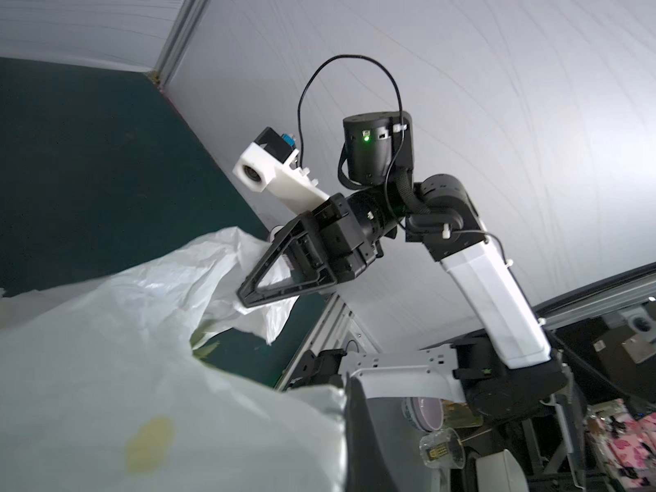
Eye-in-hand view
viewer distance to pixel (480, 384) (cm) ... 34.6
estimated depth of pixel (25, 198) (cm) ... 41.5
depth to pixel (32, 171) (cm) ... 43.6
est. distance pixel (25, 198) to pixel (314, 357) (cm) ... 54.4
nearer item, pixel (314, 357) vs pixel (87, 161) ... pixel (87, 161)
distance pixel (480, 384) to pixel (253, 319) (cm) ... 29.7
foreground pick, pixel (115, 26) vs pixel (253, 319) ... pixel (253, 319)
